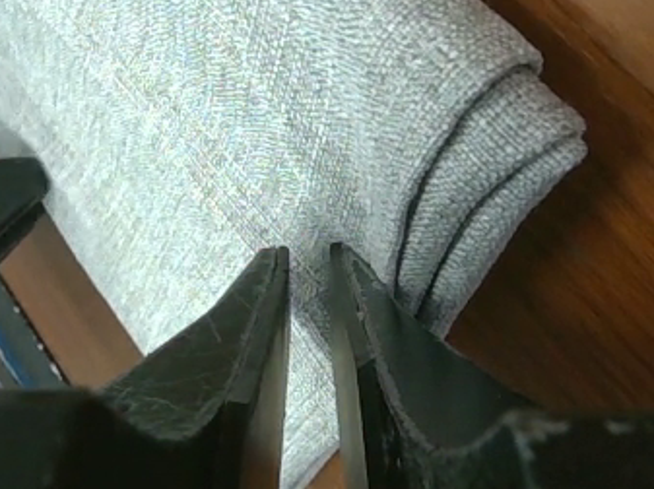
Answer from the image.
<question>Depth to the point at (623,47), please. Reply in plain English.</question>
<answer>About 0.094 meters from the camera.</answer>
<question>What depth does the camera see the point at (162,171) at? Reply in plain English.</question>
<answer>Around 0.183 meters.</answer>
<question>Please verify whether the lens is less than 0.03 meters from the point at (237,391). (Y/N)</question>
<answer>N.</answer>
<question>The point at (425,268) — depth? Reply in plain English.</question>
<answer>About 0.124 meters from the camera.</answer>
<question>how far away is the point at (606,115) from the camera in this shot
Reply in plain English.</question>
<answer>The camera is 0.101 meters from the point at (606,115).</answer>
